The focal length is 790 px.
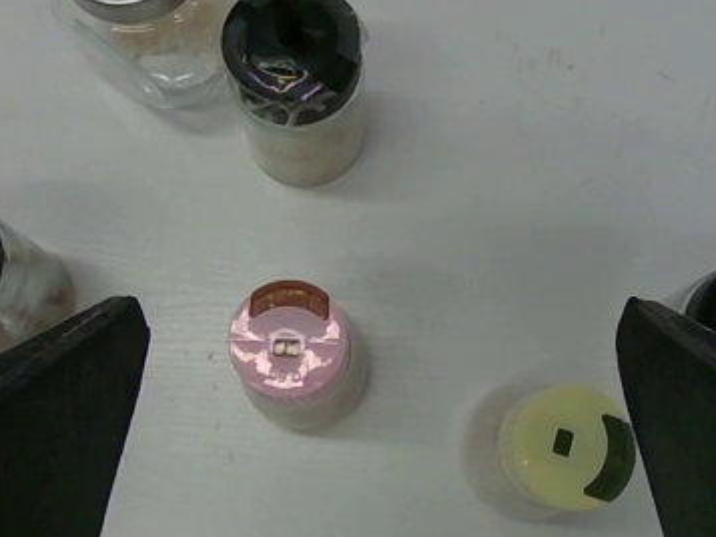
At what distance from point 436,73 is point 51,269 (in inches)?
9.18

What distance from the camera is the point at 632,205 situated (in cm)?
43.0

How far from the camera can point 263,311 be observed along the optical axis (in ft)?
1.019

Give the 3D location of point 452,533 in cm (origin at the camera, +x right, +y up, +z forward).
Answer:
(4.6, -12.8, 39.2)

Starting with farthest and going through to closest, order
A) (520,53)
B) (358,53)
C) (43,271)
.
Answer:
(520,53) → (43,271) → (358,53)

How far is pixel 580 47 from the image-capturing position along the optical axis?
45.1 cm

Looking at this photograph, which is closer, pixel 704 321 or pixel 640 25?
pixel 704 321

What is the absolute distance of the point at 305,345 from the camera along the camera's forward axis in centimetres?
30.8

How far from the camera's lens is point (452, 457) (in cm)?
40.0

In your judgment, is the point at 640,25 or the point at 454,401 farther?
the point at 640,25

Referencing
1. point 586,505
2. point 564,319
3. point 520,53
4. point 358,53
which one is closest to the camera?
point 586,505

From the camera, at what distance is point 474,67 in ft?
1.472

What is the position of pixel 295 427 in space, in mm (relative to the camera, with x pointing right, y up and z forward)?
(-31, -78, 401)

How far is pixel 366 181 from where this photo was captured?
43.3 centimetres

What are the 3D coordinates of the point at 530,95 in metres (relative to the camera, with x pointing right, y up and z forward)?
(0.099, 0.099, 0.445)

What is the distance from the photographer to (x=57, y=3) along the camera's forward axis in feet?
1.504

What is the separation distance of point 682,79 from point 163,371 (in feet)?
1.091

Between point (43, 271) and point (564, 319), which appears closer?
point (43, 271)

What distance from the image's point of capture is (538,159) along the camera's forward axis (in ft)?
1.429

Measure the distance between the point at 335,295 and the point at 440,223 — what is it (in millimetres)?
68

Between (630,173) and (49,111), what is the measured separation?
0.328 meters

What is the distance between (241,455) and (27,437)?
0.989 feet

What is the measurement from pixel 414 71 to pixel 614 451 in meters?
0.244
